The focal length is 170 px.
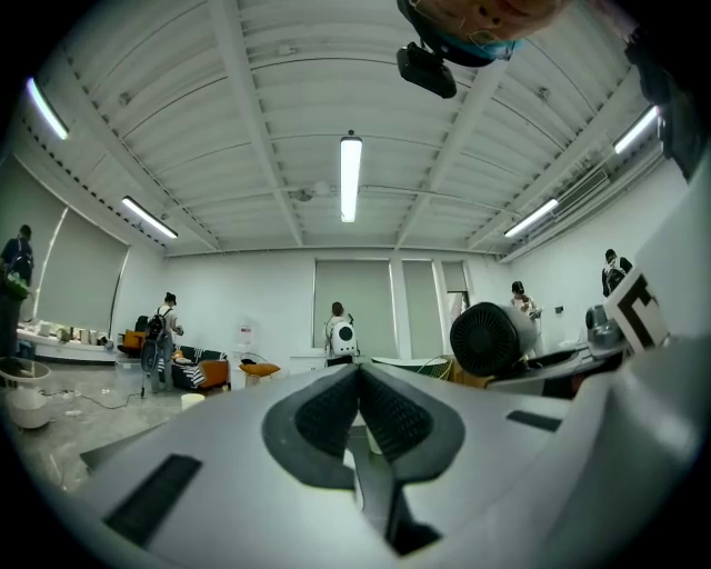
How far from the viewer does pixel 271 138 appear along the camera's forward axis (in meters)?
1.23

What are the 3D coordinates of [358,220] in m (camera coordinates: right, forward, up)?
(0.023, 2.645, 1.025)

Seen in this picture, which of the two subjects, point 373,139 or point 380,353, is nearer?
point 373,139

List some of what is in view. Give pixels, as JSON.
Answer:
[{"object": "hair dryer", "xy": [493, 340]}]

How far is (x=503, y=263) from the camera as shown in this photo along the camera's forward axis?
3.55 metres

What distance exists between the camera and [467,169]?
160.3 centimetres

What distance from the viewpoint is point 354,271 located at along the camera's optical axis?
10.498ft

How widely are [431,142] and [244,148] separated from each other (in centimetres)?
192.7

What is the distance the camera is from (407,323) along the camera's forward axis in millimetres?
2912

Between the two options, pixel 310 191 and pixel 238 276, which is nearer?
pixel 310 191

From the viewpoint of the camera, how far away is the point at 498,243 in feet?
10.69

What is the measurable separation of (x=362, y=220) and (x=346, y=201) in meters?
0.88

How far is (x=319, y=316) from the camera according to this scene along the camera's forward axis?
287.4cm

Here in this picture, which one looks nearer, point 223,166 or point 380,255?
point 223,166

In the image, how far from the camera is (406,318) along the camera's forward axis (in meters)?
2.94

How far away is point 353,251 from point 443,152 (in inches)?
88.32

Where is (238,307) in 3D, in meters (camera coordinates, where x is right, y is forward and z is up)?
(-2.186, 2.702, -0.447)

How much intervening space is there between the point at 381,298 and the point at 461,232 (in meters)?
2.10
